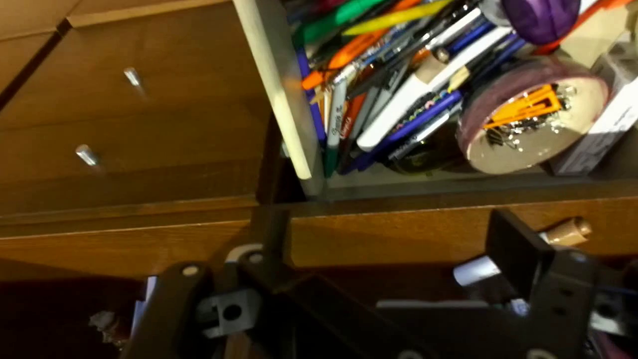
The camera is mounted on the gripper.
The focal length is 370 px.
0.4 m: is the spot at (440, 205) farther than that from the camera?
no

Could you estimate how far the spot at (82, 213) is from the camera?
approximately 31.4 cm

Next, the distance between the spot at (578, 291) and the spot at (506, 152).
approximately 26.7 cm

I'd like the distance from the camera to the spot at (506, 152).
approximately 33.2 cm

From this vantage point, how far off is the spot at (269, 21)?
approximately 23.0 cm

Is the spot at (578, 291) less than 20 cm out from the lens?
yes

